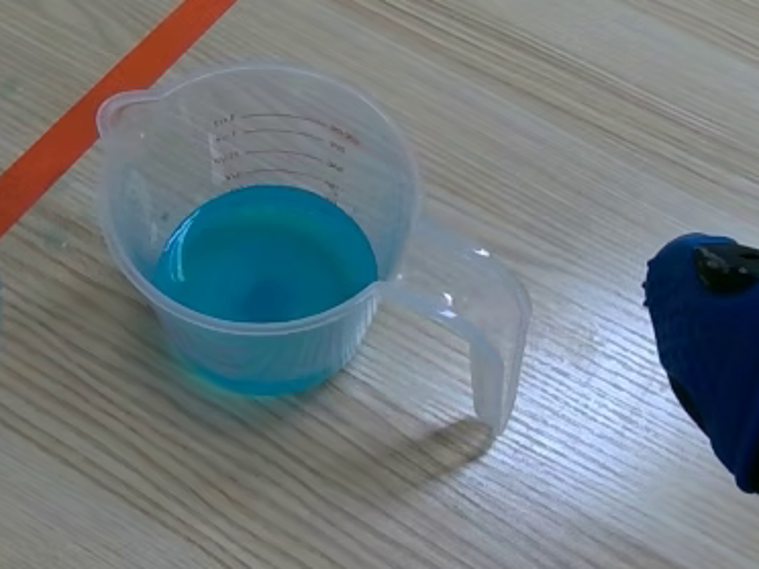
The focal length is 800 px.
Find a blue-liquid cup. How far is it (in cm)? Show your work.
Location: (207, 135)
Opposite edges: (283, 393), (337, 81)
Span in the image = sqrt((337 - 283)^2 + (393 - 81)^2) = 317 px
Physical span: about 11.0 cm
Depth = focal length * physical span / span in the image = 800 * 11.0 / 317 = 27.8 cm
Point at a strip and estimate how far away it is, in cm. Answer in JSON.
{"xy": [137, 70], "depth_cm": 36.2}
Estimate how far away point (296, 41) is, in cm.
38.2
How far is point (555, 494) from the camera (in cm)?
29.1
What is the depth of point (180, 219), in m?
0.29
